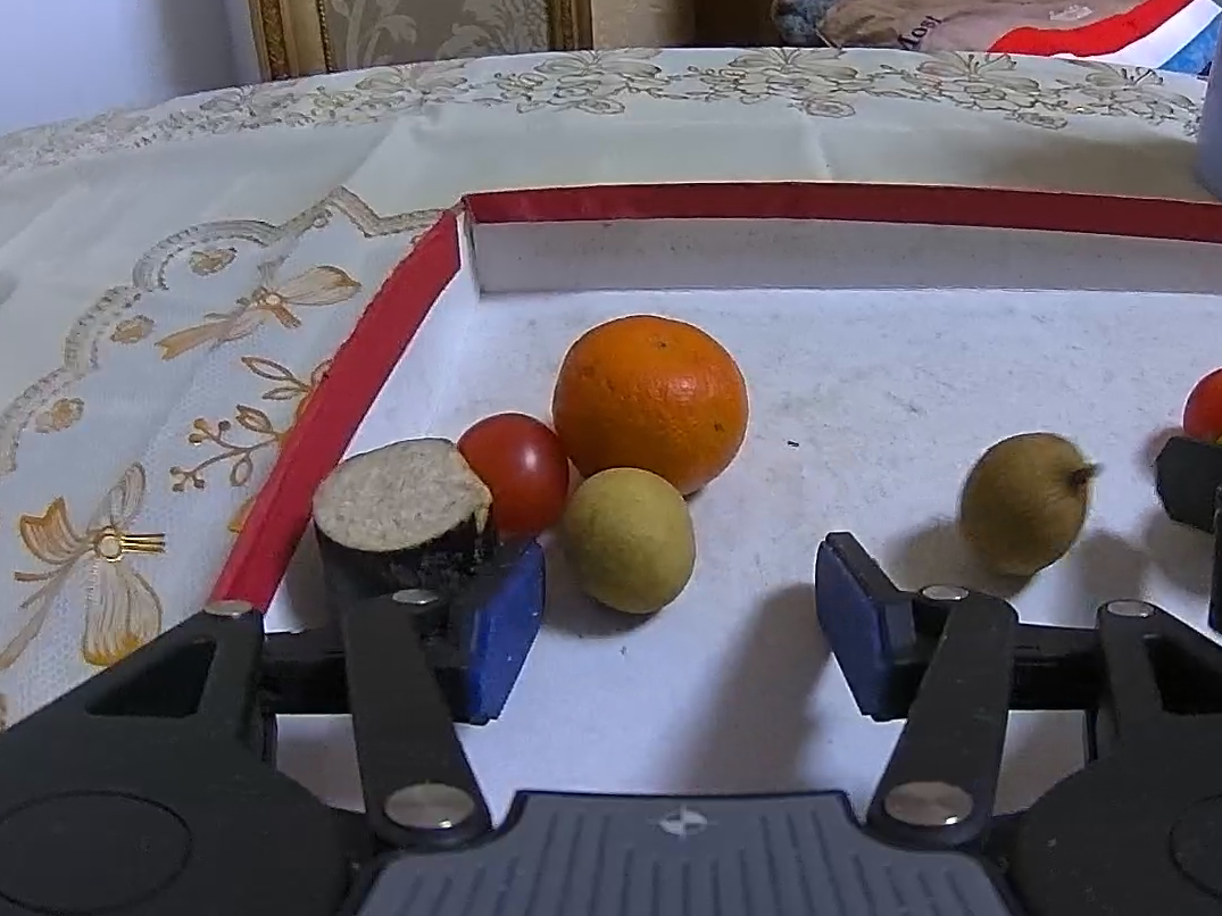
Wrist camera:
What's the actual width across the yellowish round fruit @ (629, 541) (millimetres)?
27 millimetres, roughly.
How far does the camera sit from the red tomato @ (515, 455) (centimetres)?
I'd say 17.6 centimetres.
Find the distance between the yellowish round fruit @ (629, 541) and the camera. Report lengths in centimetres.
I'd say 15.5 centimetres.
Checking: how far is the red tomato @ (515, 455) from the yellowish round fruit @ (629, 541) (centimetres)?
About 3.6 centimetres apart.
